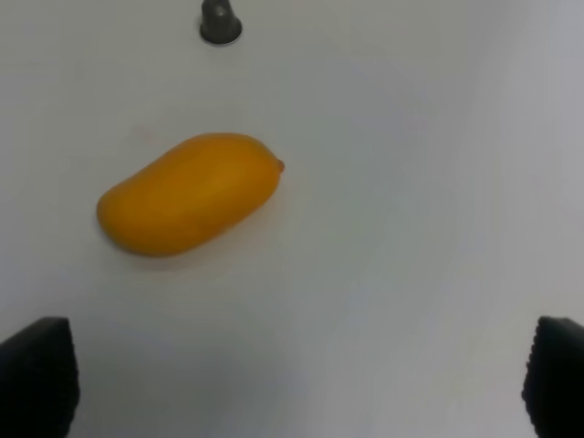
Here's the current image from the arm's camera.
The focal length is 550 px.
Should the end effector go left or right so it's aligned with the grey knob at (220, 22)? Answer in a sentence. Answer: To center on the grey knob at (220, 22), the arm must translate left.
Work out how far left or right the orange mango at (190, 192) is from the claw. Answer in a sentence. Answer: Relative to the jaws, the side-to-side position of the orange mango at (190, 192) is 0.066 meters left.
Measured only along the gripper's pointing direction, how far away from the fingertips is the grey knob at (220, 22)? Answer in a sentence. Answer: The along-axis distance from the fingertips to the grey knob at (220, 22) works out to 0.374 meters.
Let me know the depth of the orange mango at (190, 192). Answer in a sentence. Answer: The camera depth at the orange mango at (190, 192) is 0.340 meters.
